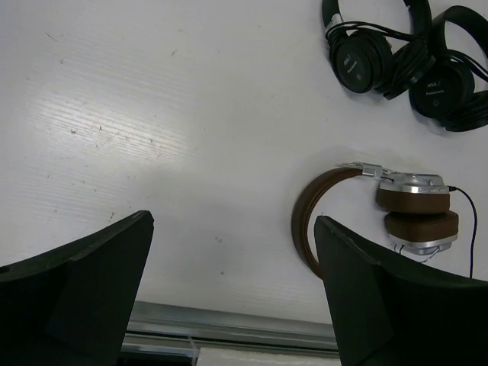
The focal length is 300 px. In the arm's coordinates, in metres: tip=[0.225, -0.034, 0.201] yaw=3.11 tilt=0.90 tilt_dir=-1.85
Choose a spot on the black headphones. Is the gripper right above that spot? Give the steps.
Black headphones: pixel (364, 65)
Where the gripper would land: (187, 196)
Error right in the image ≈ 0.184 m
Error up in the image ≈ 0.147 m
Image right, in the arm's axes = (cos(yaw), sin(yaw)) = (cos(3.11), sin(3.11)) = (-1.000, 0.032)
Image up, in the arm's axes = (-sin(yaw), cos(yaw)) = (-0.032, -1.000)
Move = error right × image right + error up × image up = 0.184 × (-1.000, 0.032) + 0.147 × (-0.032, -1.000) = (-0.189, -0.141) m
Goal = tip + move = (0.225, -0.034) + (-0.189, -0.141) = (0.036, -0.175) m
Length of the move = √((-0.189)² + (-0.141)²) = 0.236 m
Lined up (within 0.02 m)? 0.236 ≥ 0.02, so no
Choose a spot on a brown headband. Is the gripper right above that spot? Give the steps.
Brown headband: pixel (322, 183)
Where the gripper would land: (187, 196)
Error right in the image ≈ 0.160 m
Error up in the image ≈ 0.016 m
Image right, in the arm's axes = (cos(yaw), sin(yaw)) = (cos(3.11), sin(3.11)) = (-1.000, 0.032)
Image up, in the arm's axes = (-sin(yaw), cos(yaw)) = (-0.032, -1.000)
Move = error right × image right + error up × image up = 0.160 × (-1.000, 0.032) + 0.016 × (-0.032, -1.000) = (-0.161, -0.011) m
Goal = tip + move = (0.225, -0.034) + (-0.161, -0.011) = (0.064, -0.045) m
Length of the move = √((-0.161)² + (-0.011)²) = 0.161 m
Lined up (within 0.02 m)? 0.161 ≥ 0.02, so no
